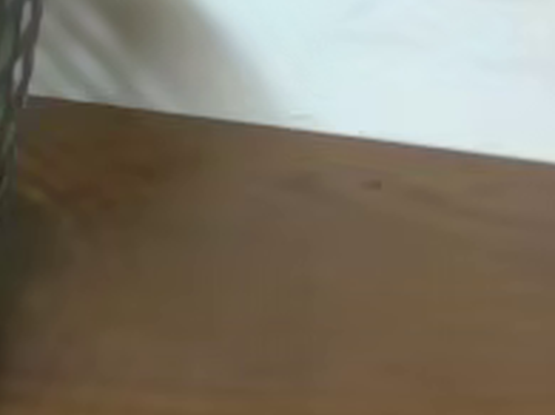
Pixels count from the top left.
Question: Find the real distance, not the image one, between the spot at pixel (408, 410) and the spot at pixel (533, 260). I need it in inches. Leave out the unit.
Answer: 6.9

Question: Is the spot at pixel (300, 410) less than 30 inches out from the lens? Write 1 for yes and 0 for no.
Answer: 1

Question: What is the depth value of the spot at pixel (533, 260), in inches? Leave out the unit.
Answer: 21.4

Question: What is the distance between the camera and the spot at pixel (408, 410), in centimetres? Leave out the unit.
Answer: 40.2

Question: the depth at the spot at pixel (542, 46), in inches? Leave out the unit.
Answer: 24.8

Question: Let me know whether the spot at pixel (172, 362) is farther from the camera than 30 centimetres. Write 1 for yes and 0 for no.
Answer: 1

